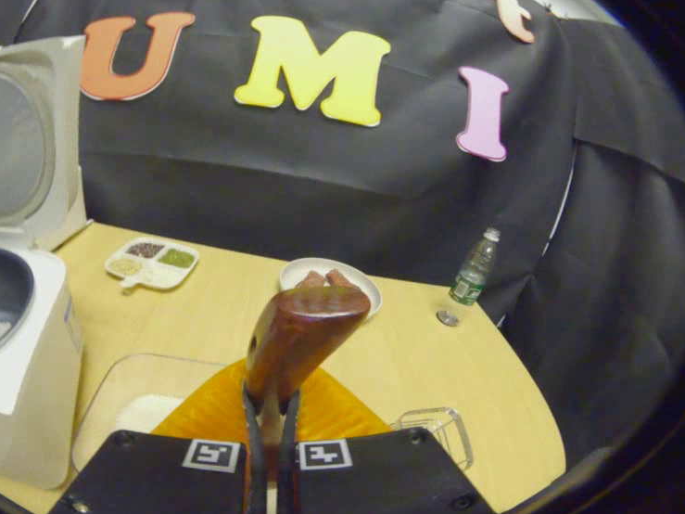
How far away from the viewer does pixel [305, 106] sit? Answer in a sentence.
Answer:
Relative to the camera, pixel [305, 106] sits at a depth of 60.6 cm.
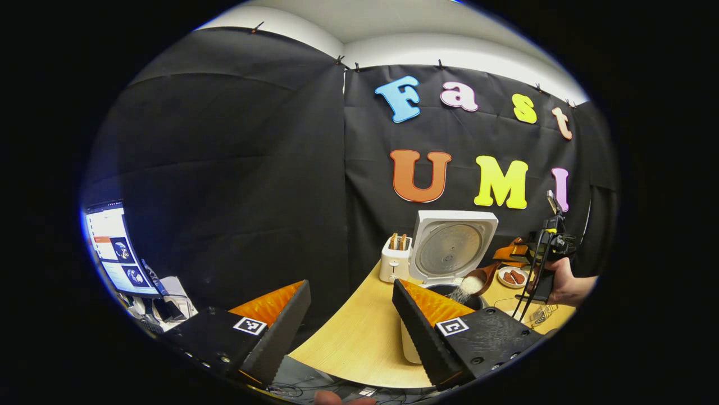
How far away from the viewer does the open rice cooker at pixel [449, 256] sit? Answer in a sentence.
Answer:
Relative to the camera, the open rice cooker at pixel [449, 256] sits at a depth of 41.1 cm.
